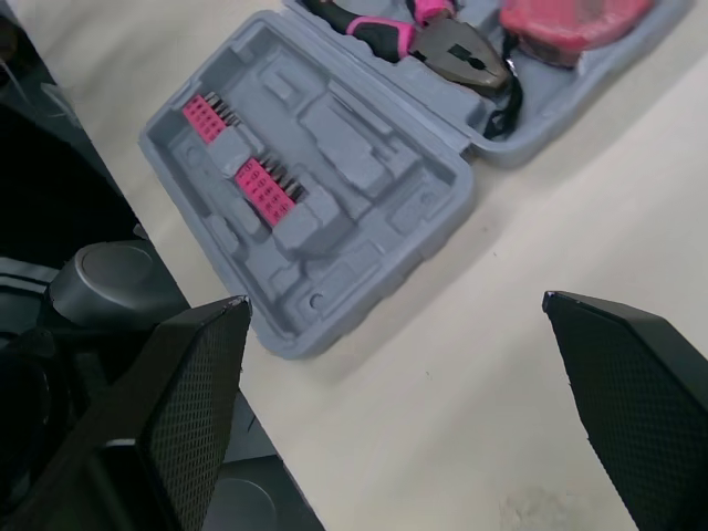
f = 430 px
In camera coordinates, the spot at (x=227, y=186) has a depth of 24.8 cm.
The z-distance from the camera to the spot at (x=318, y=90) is 24.3 cm.
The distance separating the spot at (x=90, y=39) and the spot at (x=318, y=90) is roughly 29.4 cm.
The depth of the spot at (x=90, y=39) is 39.7 cm.
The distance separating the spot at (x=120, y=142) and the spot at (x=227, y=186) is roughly 13.7 cm.
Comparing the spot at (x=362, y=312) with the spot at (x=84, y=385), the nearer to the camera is the spot at (x=362, y=312).
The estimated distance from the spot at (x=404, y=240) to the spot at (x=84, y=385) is 26.3 cm.
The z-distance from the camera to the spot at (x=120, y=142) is 32.4 cm.
